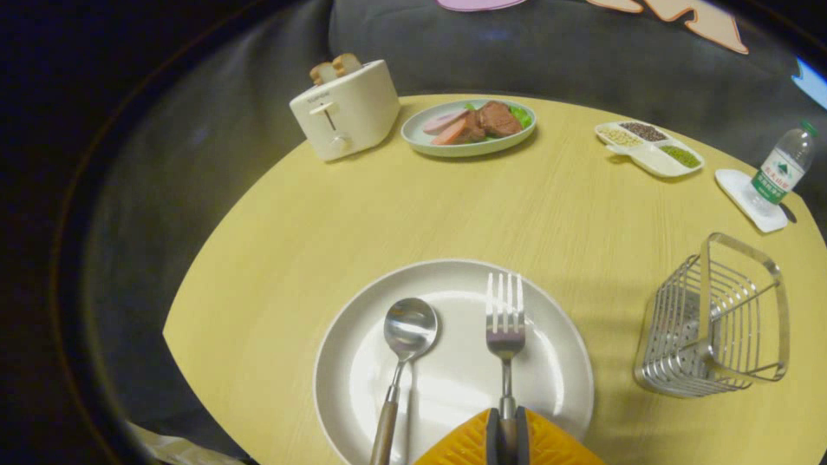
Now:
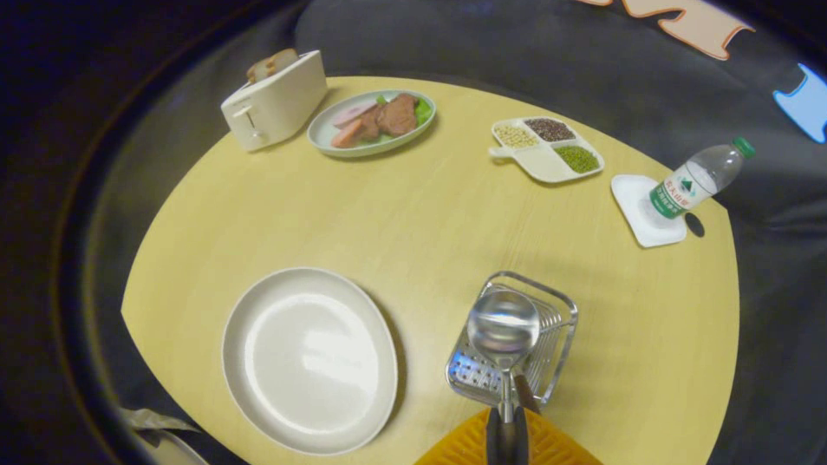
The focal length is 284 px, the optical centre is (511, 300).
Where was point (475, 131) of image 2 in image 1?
[578, 133]
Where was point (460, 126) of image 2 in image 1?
[562, 129]
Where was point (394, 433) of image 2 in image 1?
hidden
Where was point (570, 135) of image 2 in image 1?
[663, 136]
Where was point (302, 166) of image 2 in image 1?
[400, 170]
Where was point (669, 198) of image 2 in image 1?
[771, 183]
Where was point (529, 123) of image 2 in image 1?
[624, 126]
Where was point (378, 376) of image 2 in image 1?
[552, 390]
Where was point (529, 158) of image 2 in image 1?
[643, 155]
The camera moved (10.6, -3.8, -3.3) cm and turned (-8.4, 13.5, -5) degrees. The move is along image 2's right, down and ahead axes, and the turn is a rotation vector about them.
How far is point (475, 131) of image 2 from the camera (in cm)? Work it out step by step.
In image 1: (578, 133)
Lens distortion: too large to triangulate
Estimated depth: about 36.8 cm
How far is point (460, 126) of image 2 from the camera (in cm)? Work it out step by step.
In image 1: (562, 129)
Lens distortion: too large to triangulate
Estimated depth: about 36.6 cm
